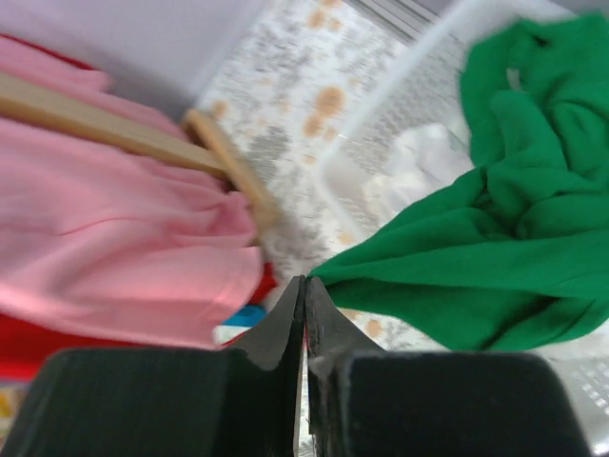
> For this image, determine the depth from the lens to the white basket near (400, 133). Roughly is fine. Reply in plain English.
The white basket near (400, 133) sits about 43 cm away.
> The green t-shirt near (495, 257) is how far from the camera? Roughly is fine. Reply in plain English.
I'd estimate 20 cm.
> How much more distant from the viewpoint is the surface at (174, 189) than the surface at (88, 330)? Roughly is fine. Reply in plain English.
by 19 cm
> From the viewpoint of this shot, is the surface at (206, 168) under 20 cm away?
No.
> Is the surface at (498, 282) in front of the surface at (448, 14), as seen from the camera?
Yes.
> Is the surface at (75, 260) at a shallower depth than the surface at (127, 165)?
Yes.
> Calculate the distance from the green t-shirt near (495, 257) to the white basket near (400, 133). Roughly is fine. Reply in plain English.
I get 27 cm.
